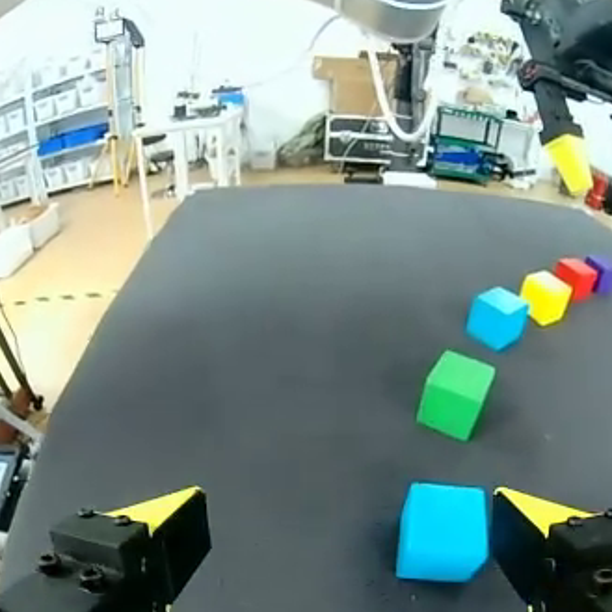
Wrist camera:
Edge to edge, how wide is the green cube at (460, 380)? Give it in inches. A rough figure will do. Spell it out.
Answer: One inch
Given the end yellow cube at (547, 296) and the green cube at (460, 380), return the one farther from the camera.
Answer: The end yellow cube
